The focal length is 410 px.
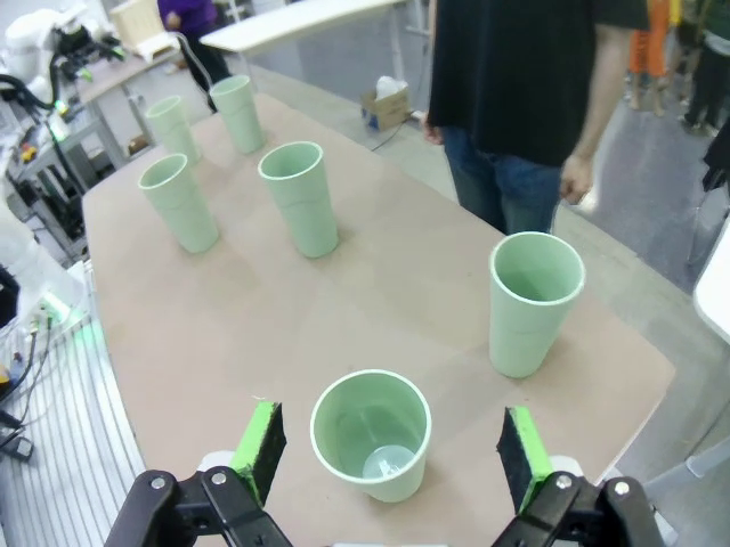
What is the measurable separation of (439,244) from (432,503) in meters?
0.367

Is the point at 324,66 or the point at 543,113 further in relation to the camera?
the point at 324,66

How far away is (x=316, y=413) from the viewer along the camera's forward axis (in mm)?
296

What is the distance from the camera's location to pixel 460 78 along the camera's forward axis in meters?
0.736

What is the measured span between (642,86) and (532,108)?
8.772 ft

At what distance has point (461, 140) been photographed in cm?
87.7

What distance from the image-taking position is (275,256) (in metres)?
0.641

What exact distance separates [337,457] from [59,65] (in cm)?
99.2

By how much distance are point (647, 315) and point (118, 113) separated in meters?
4.883

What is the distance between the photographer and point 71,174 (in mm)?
1945

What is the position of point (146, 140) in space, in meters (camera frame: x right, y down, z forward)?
(-1.884, -1.281, 3.017)

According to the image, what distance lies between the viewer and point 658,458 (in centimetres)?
105.6

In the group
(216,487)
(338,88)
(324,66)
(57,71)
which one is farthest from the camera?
(324,66)

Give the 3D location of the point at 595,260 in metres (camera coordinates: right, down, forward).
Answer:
(1.036, -0.131, 1.637)

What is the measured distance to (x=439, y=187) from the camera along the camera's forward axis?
208.1 cm

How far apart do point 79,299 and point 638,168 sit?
8.897 ft

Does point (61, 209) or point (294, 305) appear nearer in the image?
point (294, 305)

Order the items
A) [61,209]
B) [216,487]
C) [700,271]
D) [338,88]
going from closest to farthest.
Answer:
[216,487], [700,271], [61,209], [338,88]

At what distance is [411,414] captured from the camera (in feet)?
1.089

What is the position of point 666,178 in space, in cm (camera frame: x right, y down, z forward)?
(179.0, -66.1, 190.7)

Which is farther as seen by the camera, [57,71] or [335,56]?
[335,56]

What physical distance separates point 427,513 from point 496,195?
80.2cm

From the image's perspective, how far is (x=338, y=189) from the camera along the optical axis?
2.379 ft
